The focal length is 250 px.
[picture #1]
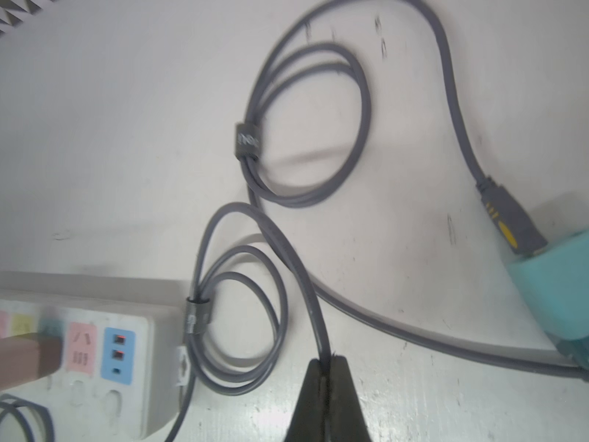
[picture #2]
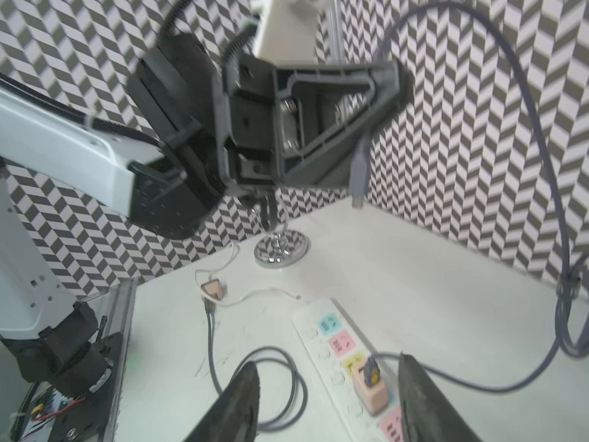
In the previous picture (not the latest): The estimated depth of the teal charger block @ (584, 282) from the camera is 95 mm.
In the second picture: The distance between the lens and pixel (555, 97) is 345 mm.
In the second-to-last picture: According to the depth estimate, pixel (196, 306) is 182 mm from the camera.
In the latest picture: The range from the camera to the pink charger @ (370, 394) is 284 mm.
